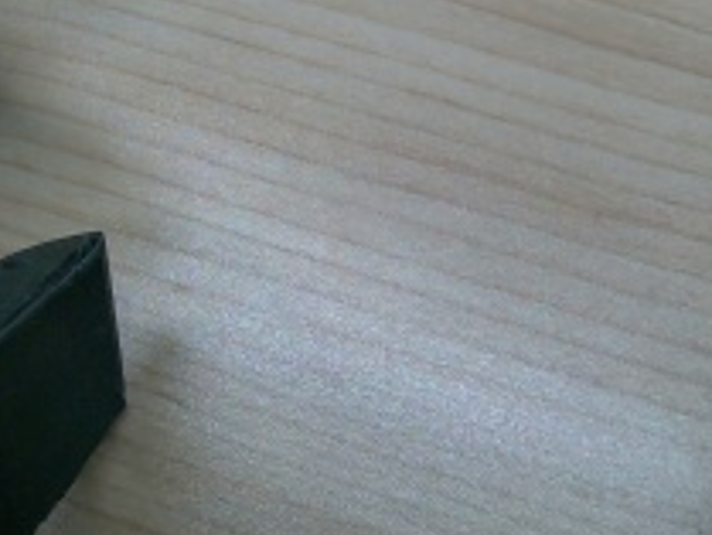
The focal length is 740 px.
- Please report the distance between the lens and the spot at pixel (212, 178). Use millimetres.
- Around 112 mm
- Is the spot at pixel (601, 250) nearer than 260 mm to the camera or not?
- Yes
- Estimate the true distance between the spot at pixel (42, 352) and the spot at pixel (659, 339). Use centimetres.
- Around 7.5 cm
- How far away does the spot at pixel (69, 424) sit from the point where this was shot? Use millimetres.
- Around 77 mm
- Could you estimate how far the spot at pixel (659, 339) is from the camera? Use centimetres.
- Around 9.8 cm
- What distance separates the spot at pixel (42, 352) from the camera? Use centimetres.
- Around 7.1 cm
